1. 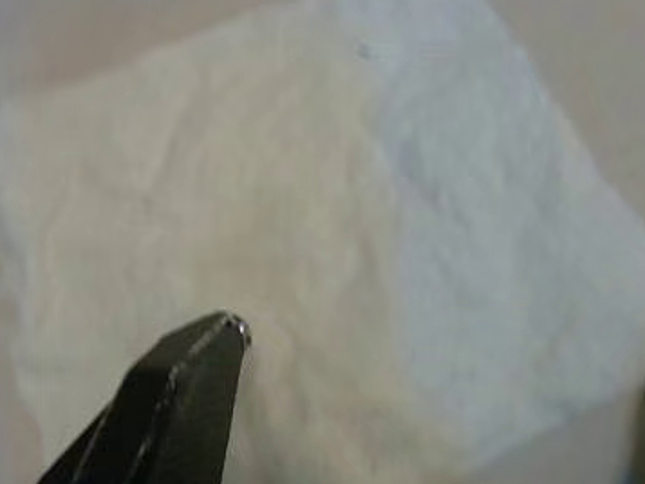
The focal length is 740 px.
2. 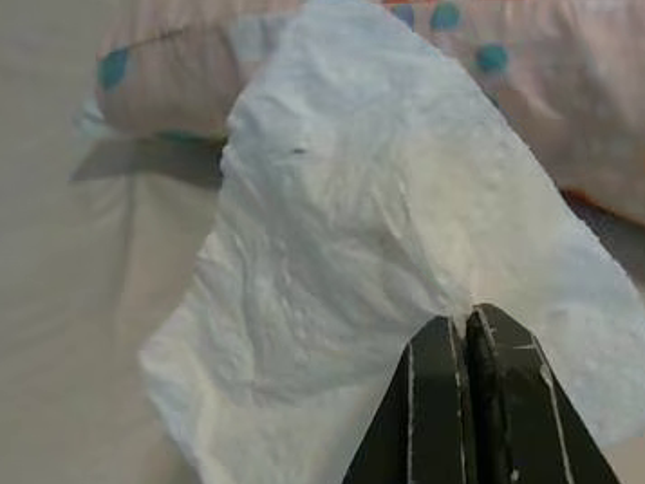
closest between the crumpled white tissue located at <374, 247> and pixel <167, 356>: crumpled white tissue located at <374, 247>
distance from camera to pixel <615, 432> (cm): 11.2
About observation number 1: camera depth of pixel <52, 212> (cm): 12.6
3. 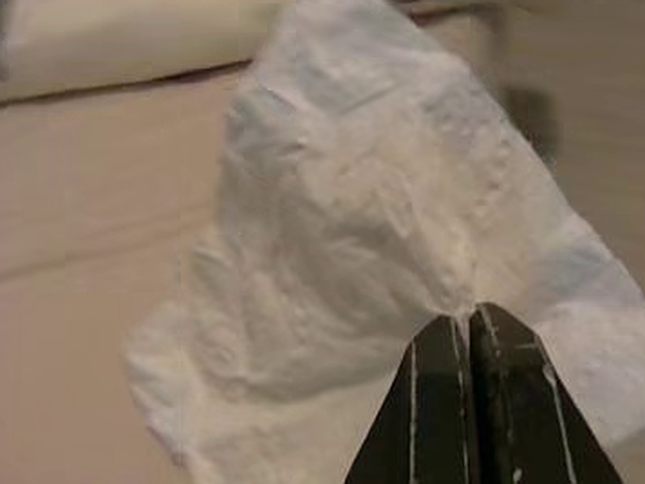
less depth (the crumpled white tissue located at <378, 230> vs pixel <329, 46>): crumpled white tissue located at <378, 230>
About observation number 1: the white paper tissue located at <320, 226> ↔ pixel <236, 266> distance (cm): 1.5
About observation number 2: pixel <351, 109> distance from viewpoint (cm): 14.9
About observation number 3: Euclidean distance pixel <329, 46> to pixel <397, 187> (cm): 3.9
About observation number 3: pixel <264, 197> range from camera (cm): 15.0
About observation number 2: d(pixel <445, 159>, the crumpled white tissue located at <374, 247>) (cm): 2.2
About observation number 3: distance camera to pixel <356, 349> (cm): 13.3
